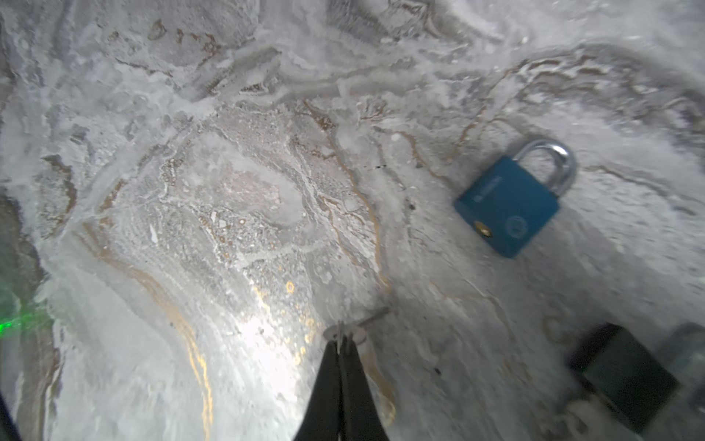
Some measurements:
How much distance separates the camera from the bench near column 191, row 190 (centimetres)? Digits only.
15.1
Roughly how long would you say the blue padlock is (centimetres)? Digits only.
7.2
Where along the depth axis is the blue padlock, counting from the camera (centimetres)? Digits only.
12.2
